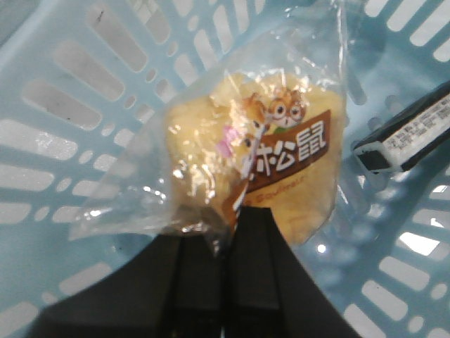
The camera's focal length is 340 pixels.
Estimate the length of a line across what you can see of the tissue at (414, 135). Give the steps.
Real size ≈ 3.3 cm
Endpoints: (398, 113), (427, 153)
Size in the image = sqrt((427 - 398)^2 + (153 - 113)^2) = 49 px
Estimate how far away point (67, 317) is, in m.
0.062
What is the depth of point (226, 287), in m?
0.080
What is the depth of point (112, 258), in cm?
25.2
